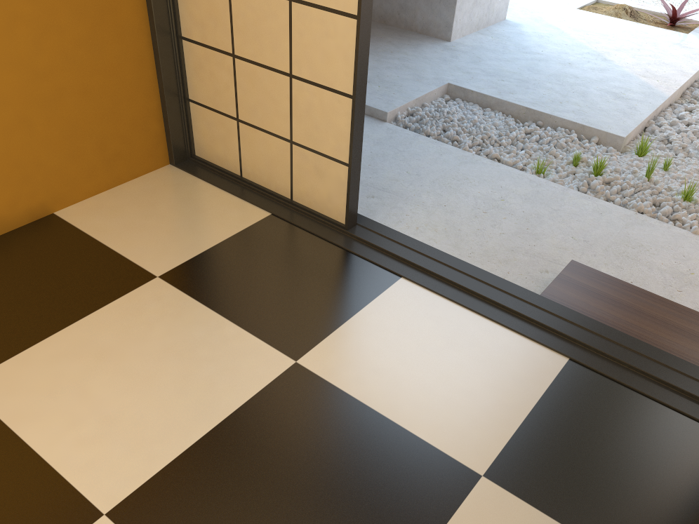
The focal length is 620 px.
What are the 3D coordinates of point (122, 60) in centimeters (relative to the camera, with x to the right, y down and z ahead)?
(-90, -79, 255)

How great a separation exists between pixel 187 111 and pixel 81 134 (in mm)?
490

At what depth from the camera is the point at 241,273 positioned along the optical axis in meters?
2.28

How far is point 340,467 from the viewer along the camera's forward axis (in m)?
1.60

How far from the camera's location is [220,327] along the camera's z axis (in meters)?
2.03

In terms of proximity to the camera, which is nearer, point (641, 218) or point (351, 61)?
point (351, 61)

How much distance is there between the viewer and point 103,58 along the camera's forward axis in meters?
2.48

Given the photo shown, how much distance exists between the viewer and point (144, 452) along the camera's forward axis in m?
1.61

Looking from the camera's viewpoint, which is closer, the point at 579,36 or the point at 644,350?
the point at 644,350

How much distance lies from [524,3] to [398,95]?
2851mm

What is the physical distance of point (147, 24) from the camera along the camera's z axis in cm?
258

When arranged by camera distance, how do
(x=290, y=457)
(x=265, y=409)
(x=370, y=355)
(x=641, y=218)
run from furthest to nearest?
(x=641, y=218) > (x=370, y=355) > (x=265, y=409) > (x=290, y=457)

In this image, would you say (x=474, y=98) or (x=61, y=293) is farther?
(x=474, y=98)

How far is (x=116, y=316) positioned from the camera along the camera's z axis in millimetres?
2051

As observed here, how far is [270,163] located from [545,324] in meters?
1.31

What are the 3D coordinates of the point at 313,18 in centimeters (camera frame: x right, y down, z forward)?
(-12, -82, 220)

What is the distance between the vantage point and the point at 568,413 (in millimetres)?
1806

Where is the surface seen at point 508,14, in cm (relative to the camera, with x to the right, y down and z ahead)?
(141, -218, 573)

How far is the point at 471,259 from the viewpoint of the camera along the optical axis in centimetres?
267

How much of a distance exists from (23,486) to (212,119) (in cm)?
174

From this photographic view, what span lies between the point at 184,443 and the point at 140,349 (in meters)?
0.41

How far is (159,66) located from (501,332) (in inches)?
69.6

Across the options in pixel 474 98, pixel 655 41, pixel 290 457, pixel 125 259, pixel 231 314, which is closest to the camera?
pixel 290 457
